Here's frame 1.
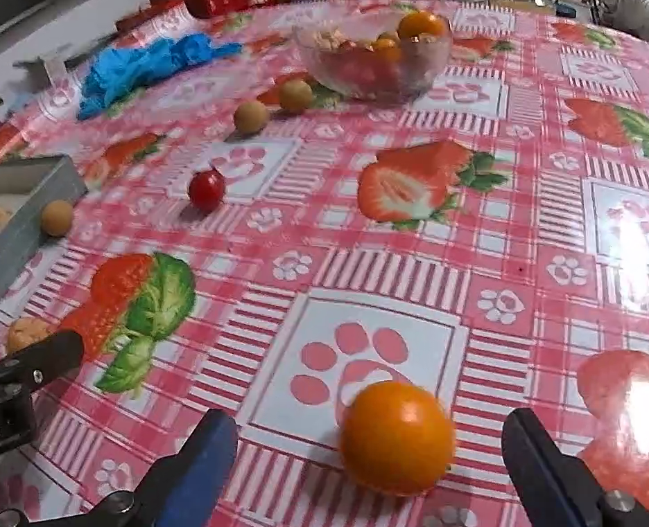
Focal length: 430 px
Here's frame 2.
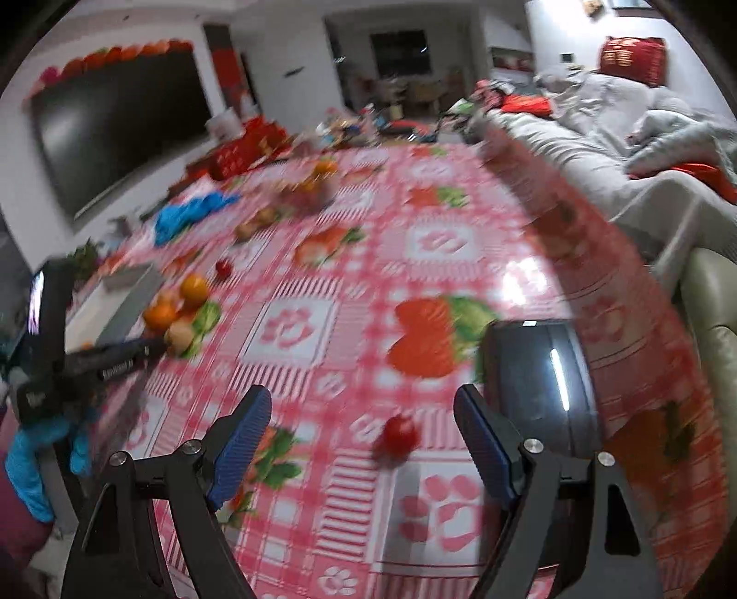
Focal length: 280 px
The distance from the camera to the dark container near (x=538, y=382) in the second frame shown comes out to 14.4cm.
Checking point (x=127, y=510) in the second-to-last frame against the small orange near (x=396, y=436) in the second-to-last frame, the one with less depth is point (x=127, y=510) in the second-to-last frame.
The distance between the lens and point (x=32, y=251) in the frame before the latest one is 26.1cm.
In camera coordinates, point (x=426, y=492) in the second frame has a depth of 12.7cm.
